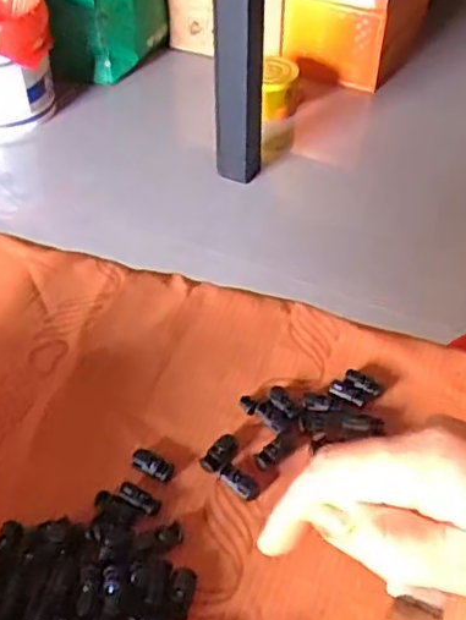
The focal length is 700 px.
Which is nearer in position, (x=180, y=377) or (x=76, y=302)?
(x=180, y=377)

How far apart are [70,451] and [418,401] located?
0.239 meters

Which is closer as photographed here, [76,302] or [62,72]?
[76,302]

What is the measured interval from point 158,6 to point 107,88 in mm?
237

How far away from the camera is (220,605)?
0.380 metres

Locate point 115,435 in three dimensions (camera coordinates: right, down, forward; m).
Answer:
(-0.078, 0.084, 0.461)

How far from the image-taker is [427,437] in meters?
0.255

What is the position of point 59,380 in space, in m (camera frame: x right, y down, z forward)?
(-0.124, 0.051, 0.495)

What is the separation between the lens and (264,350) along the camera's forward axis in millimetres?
510

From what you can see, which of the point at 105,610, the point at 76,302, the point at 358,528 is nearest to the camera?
the point at 358,528

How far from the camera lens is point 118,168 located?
6.088 feet

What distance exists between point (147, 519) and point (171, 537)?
19 millimetres

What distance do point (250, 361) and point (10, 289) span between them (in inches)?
8.12

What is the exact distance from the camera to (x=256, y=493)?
1.400 ft

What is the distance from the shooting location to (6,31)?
1417 millimetres

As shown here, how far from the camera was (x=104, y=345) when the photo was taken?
51.6 centimetres

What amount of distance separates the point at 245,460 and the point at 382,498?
0.193 m

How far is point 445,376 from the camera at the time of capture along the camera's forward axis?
500mm

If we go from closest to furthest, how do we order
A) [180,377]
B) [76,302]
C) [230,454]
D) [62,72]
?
[230,454]
[180,377]
[76,302]
[62,72]

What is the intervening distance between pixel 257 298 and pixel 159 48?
58.04 inches

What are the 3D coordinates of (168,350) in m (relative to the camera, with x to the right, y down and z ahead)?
(-0.047, 0.030, 0.508)

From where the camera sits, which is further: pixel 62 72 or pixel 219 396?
pixel 62 72

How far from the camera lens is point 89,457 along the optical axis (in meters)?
0.448
